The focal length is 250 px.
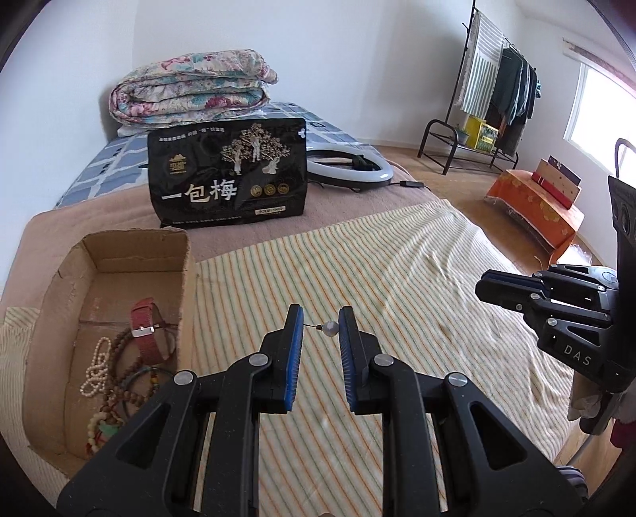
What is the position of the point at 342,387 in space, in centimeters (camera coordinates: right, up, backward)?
(2.2, -12.6, -20.0)

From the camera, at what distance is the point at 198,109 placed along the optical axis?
2.687 ft

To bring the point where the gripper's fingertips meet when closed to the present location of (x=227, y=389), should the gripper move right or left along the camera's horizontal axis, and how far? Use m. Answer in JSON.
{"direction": "left", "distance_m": 0.027}

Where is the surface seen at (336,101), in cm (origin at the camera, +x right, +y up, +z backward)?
(12.7, 106.9, -152.1)

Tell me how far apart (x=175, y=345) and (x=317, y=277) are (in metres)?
0.18

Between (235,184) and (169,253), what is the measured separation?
139 millimetres

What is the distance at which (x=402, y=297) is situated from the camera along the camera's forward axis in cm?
29.0

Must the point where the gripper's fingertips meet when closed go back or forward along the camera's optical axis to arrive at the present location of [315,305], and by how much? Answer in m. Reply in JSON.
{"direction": "forward", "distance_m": 0.135}

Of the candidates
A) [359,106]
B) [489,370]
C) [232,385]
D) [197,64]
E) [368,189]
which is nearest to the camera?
[232,385]

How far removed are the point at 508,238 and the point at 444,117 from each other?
1.47 m

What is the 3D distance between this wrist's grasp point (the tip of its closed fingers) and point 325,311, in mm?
135

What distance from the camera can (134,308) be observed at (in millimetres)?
159

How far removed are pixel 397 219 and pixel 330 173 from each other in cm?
15.4

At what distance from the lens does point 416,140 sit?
2.02 metres

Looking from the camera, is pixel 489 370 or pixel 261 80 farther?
pixel 261 80

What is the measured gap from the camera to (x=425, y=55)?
1.41 metres

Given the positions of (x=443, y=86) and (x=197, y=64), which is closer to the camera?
(x=197, y=64)

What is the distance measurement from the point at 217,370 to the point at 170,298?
0.10 m

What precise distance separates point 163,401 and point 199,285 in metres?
0.23

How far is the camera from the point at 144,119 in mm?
711

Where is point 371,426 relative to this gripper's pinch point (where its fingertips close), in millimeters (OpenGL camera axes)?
(47, -121, -42)

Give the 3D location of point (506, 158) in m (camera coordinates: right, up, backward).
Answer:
(2.106, 1.033, -2.002)

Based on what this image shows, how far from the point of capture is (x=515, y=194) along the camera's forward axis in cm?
120.3

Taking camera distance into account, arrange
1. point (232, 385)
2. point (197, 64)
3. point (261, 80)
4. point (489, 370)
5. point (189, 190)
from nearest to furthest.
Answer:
point (232, 385), point (489, 370), point (189, 190), point (197, 64), point (261, 80)

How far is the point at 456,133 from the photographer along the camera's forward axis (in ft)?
4.78

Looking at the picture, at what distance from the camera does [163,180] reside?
281 millimetres
